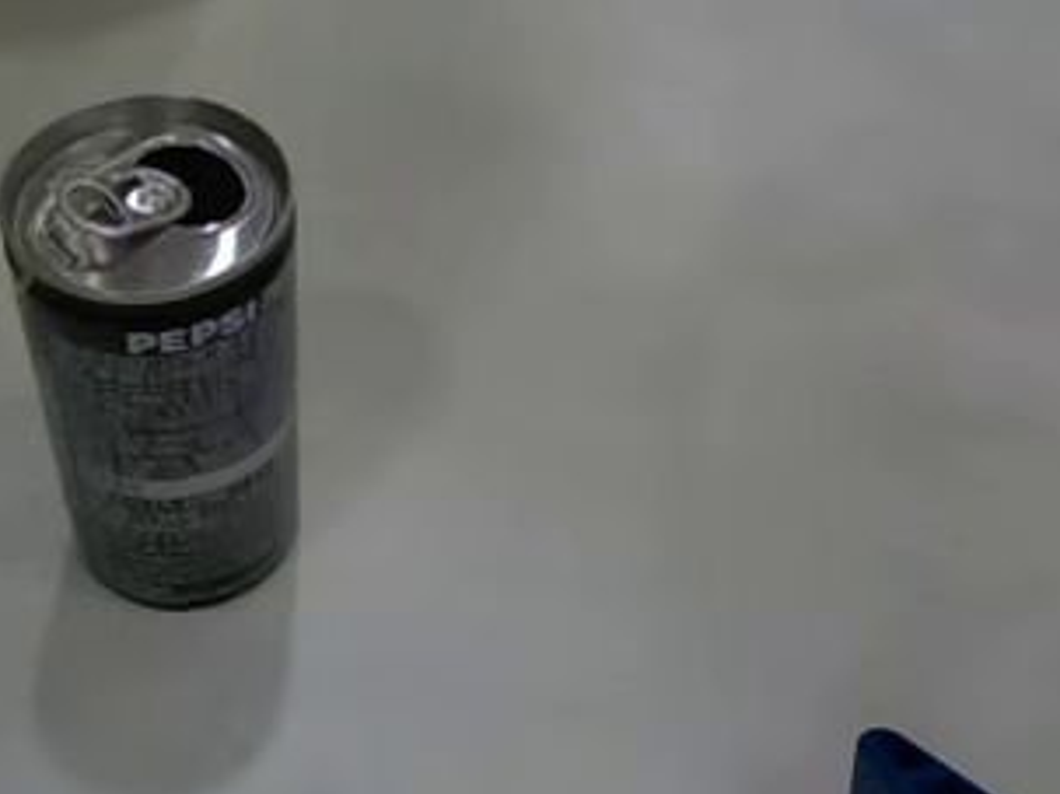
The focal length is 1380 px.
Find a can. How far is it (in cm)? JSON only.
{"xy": [155, 285], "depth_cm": 23.1}
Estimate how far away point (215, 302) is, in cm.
23.5
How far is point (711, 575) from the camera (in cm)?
31.6
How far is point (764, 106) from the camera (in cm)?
42.2
